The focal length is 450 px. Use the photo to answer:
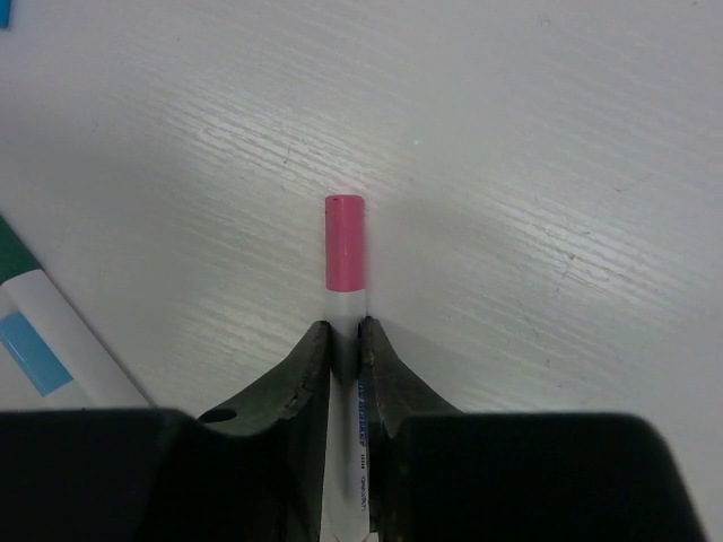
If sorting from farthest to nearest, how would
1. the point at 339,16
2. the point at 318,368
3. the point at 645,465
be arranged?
the point at 339,16 → the point at 318,368 → the point at 645,465

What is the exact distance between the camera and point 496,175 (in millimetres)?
141

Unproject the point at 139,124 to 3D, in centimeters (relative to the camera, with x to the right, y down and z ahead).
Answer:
(-7.3, -4.9, 14.4)

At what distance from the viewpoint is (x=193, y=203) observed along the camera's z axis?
0.482 ft

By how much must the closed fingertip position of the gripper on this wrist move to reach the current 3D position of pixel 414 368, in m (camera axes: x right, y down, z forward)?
(0.022, 0.013, 0.001)

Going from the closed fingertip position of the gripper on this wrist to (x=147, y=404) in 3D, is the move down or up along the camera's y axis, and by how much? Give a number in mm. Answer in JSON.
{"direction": "down", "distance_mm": 27}

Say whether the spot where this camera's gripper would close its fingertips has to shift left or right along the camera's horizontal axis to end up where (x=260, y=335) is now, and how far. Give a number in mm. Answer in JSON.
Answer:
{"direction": "left", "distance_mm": 30}

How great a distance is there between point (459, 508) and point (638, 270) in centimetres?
14.1

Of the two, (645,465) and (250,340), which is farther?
(250,340)

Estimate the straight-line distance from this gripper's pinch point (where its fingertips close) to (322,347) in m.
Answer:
0.03

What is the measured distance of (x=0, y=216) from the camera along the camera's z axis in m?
0.15

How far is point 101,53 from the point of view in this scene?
14.2cm

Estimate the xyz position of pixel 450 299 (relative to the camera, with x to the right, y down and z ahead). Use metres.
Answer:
(0.028, 0.008, 0.147)

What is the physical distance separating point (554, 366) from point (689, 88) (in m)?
0.10

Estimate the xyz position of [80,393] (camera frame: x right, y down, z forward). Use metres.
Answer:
(-0.097, 0.041, 0.152)

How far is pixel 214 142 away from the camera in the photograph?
0.473ft

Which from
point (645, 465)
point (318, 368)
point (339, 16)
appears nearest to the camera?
point (645, 465)

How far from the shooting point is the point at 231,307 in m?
0.15

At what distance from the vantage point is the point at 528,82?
0.14 m

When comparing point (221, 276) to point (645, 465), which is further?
point (221, 276)

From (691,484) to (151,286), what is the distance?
19.6 cm

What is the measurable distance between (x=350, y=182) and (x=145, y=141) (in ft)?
0.23

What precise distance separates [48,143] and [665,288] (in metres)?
0.21

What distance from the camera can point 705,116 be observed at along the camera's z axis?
13.7 cm

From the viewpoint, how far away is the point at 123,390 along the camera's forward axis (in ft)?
0.50
